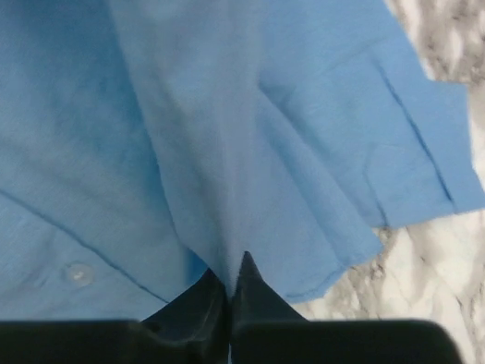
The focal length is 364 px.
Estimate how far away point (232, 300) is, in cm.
9.5
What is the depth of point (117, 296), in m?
0.194
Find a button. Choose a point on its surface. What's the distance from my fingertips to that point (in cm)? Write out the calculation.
Where the fingertips would meet: pixel (234, 261), depth ≈ 14.9 cm
Button: pixel (76, 273), depth ≈ 18.6 cm
Forward = object depth − fingertip depth = 18.6 − 14.9 = 3.7 cm
Right of the fingertips ≈ -8.3 cm
Down from the fingertips ≈ 1.2 cm
Straight-line distance = √(forward² + right² + down²) = √(3.7² + (-8.3)² + 1.2²) = 9.2 cm
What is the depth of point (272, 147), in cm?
21.2
